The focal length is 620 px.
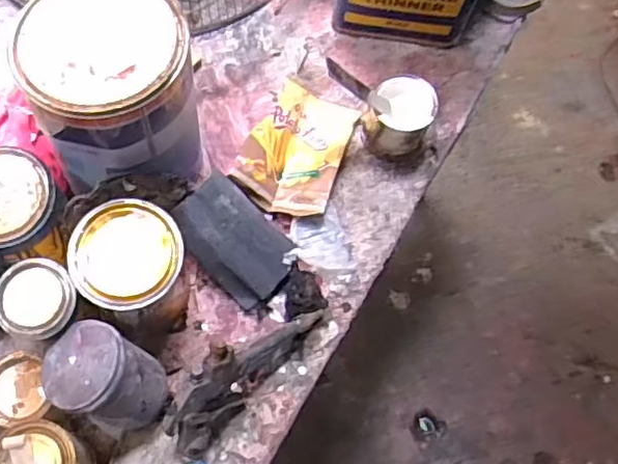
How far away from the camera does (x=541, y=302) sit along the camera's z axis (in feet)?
4.964

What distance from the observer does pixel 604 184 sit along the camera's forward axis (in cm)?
164.4

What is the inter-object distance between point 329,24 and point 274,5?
7.8cm

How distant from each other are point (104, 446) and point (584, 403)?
114.9 cm

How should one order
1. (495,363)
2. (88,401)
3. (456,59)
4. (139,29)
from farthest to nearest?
1. (495,363)
2. (456,59)
3. (139,29)
4. (88,401)

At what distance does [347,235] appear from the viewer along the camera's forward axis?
28.79 inches

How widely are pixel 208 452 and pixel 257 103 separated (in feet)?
1.379

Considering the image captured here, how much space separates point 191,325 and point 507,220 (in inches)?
42.75

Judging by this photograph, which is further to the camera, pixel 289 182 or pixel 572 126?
pixel 572 126

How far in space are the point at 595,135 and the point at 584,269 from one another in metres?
0.376

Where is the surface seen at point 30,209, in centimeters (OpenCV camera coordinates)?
(-26.6, -2.2, 56.5)

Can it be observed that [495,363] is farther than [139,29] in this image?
Yes

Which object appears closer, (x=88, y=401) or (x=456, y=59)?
(x=88, y=401)

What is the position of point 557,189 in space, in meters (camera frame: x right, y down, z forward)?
(0.576, -0.100, 1.574)

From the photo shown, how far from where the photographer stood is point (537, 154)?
5.173 ft

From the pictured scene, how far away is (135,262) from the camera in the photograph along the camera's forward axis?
56.4 cm

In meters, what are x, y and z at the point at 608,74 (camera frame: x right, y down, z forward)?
(0.770, -0.413, 1.767)

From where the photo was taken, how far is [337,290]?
2.328 ft

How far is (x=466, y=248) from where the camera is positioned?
59.54 inches

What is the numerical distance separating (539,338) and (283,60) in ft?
3.206

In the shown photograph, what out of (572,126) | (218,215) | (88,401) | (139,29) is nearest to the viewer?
(88,401)

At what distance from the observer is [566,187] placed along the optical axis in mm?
1588

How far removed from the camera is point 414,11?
789 mm
